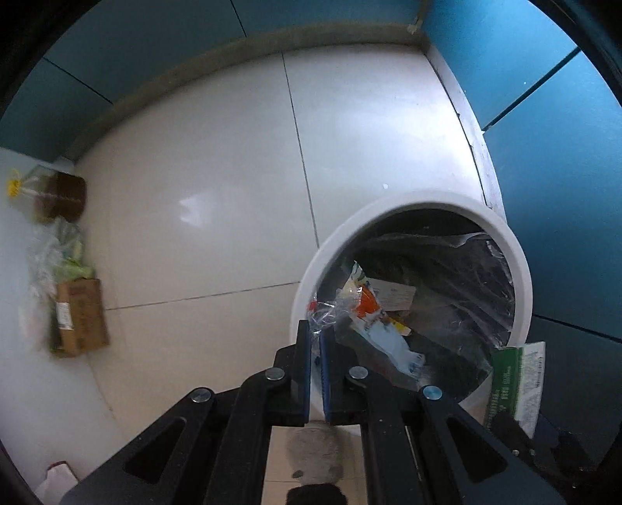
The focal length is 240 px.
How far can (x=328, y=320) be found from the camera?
138 mm

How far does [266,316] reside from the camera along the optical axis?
0.47m

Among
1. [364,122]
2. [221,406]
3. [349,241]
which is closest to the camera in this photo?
[221,406]

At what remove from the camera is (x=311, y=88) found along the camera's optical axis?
1.507 ft

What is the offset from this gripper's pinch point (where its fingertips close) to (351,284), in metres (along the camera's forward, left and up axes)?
(0.014, -0.025, 0.022)

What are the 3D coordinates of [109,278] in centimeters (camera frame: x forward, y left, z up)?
(50.2, 59.0, -4.1)

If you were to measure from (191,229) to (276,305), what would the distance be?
258 mm

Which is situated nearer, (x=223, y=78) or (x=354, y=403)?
(x=354, y=403)

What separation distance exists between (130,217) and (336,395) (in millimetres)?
677

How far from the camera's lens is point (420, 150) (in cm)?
44.4

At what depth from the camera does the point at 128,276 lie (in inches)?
19.54

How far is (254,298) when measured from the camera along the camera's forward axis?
475mm

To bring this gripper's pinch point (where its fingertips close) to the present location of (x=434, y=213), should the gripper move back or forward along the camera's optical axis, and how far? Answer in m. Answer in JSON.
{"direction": "forward", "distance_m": 0.083}

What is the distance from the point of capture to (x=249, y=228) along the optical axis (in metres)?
0.47

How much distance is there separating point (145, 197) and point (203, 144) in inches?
8.23

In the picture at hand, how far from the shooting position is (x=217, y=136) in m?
0.48

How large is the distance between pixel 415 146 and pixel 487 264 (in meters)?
0.35

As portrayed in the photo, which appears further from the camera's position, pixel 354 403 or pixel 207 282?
pixel 207 282

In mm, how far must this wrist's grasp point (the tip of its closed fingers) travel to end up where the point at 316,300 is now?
69

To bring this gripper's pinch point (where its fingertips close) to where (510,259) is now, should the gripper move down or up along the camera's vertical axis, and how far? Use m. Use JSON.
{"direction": "up", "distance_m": 0.039}

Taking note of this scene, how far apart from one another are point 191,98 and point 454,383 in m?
0.83

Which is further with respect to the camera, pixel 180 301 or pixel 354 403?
pixel 180 301

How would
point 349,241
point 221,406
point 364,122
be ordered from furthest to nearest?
point 364,122 → point 349,241 → point 221,406

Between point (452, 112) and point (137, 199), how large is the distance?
85.5 centimetres

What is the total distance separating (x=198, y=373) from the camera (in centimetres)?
48.5

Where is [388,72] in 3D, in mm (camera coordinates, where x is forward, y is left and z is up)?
(442, -199, 497)

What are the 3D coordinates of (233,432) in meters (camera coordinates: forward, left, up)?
(0.048, 0.021, -0.045)
